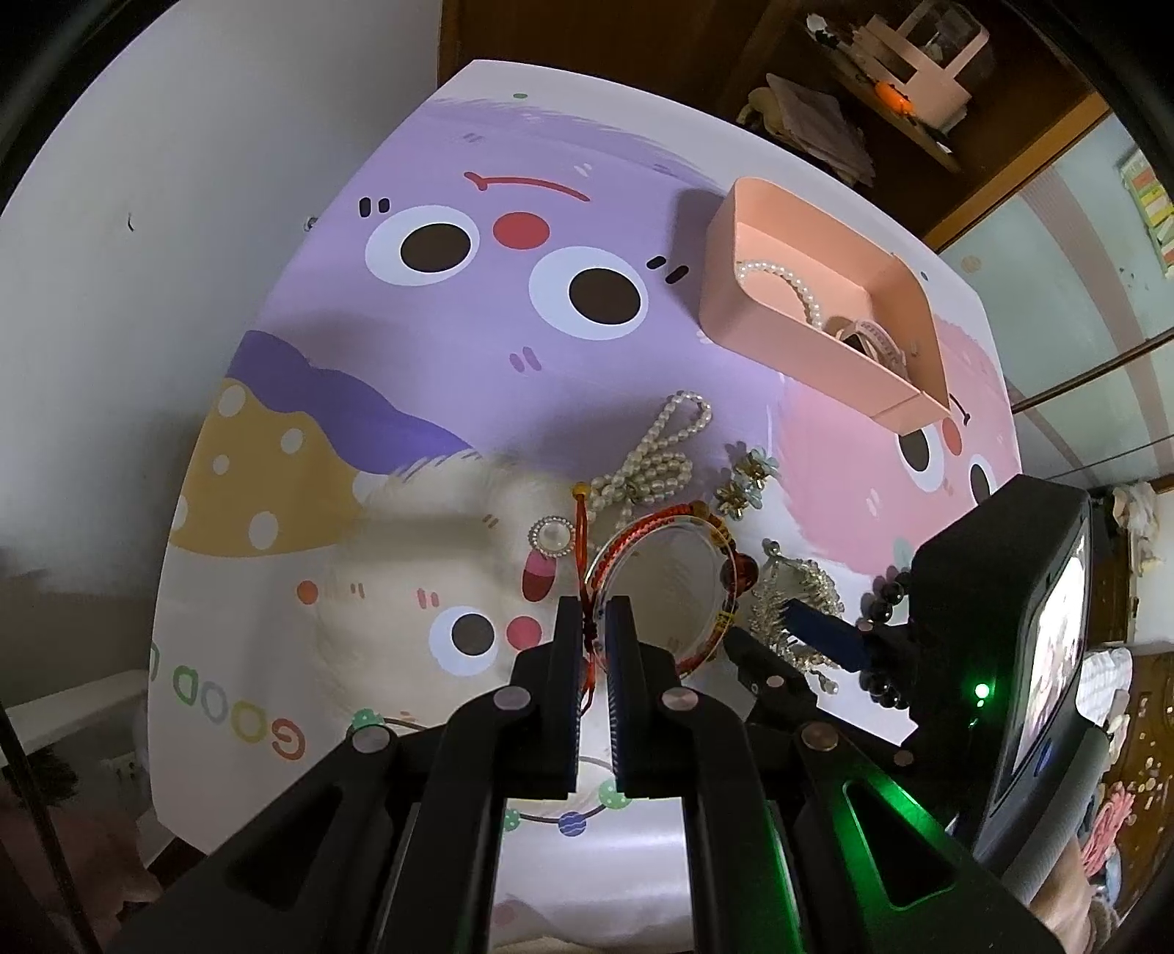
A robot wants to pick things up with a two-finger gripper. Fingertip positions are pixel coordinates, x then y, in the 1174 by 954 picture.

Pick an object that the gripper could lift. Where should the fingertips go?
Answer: [[741, 432], [773, 498]]

